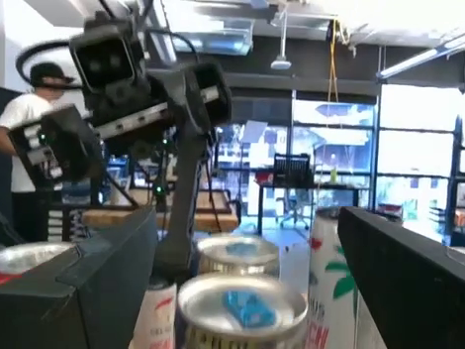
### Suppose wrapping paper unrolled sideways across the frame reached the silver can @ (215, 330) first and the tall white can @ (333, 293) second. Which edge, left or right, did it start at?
left

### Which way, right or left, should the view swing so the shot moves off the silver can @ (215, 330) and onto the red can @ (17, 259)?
left

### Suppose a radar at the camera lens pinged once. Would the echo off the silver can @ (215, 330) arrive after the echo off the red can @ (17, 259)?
no

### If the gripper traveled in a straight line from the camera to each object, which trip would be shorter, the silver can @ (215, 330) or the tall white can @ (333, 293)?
the silver can

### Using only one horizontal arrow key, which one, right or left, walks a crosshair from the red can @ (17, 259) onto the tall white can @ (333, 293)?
right

